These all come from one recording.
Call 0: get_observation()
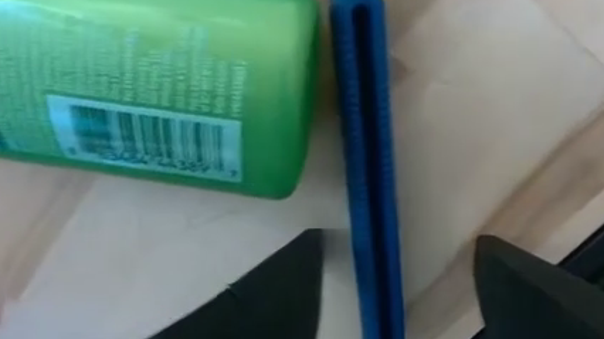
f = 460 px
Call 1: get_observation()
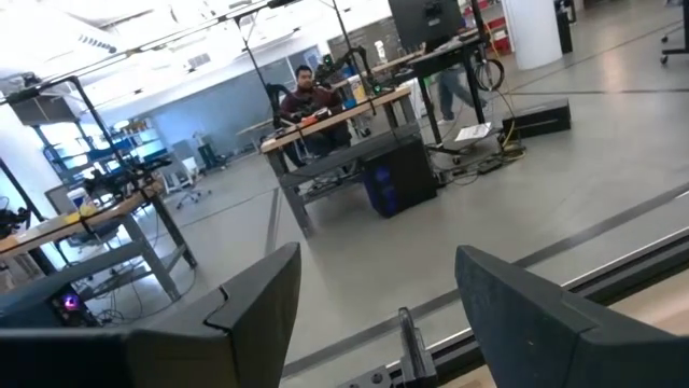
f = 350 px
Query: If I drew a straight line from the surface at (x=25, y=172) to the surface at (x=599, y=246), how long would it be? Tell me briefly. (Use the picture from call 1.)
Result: I get 4284 millimeters.
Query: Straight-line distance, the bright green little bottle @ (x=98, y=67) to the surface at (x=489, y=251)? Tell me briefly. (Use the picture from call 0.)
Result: I'd say 79 millimeters.
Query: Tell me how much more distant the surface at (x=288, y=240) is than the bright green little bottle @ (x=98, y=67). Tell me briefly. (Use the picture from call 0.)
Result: by 29 millimeters
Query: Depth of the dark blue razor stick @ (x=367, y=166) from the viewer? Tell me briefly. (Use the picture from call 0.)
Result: About 88 millimeters from the camera.
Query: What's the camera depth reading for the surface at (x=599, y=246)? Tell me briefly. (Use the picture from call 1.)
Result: 1376 millimeters.
